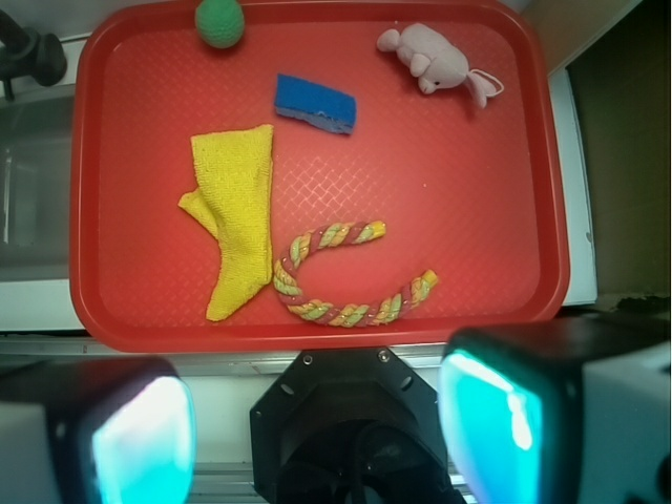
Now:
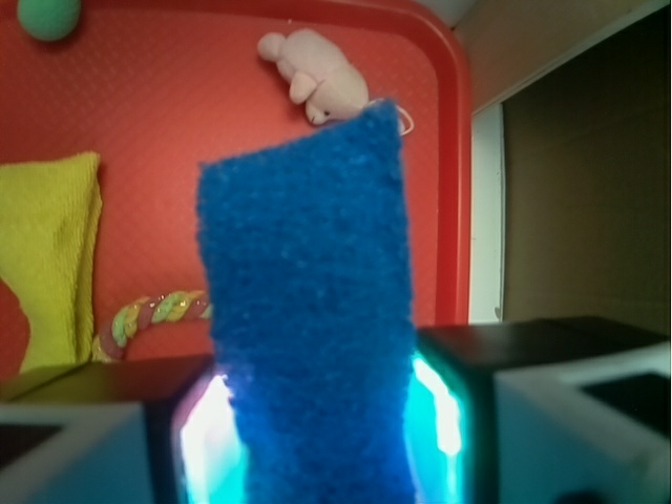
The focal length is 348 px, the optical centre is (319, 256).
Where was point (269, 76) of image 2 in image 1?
[386, 63]
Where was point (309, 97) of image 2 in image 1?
[424, 71]
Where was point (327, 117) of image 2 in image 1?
[436, 86]
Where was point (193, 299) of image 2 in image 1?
[351, 226]
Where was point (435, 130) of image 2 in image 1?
[518, 92]
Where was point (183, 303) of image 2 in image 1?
[344, 230]
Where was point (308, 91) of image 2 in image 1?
[424, 67]
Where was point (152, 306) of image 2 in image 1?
[321, 233]
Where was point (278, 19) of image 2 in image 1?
[387, 21]
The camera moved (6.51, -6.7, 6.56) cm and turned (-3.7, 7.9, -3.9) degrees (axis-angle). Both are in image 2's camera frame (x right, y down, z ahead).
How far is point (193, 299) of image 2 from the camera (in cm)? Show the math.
In image 1: (351, 226)
Lens distortion: small
Corrected for the turn = (351, 226) rotated by (3.7, -7.9, 3.9) degrees = (306, 204)
Shift in x = 306 − 193 = 113 px
Pixels from centre = 306 − 319 = -13 px
Depth = (focal length × move right − pixels from centre × move ahead) / shift = (348 × 6.51 − (-13) × 6.56) / 113 = (2265.48 − (-85.28)) / 113 = 2350.76 / 113 = 20.8 cm
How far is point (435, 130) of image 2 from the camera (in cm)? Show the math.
In image 1: (518, 92)
Lens distortion: too large to triangulate
Estimated depth ≈ 25.3 cm
